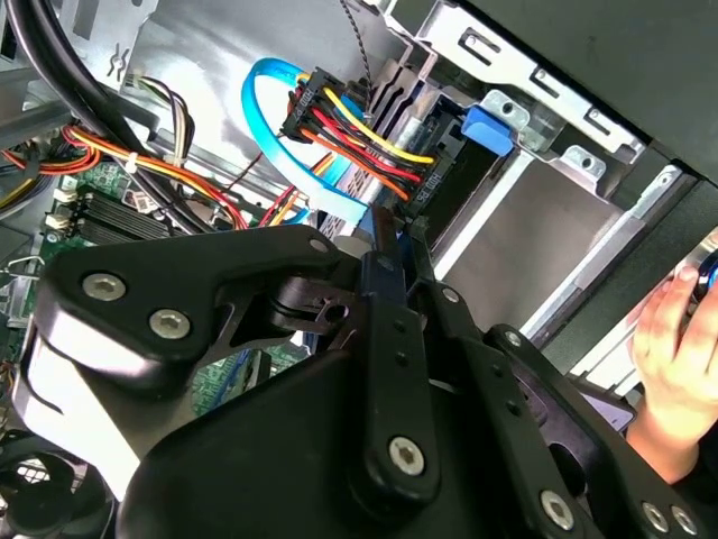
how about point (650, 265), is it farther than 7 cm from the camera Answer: yes
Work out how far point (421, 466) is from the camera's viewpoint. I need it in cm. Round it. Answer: about 6 cm
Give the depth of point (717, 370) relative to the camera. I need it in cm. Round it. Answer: about 34 cm
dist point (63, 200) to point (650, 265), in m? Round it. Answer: about 0.31 m
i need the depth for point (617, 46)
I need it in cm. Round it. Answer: about 12 cm
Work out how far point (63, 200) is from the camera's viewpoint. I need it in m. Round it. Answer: about 0.27 m
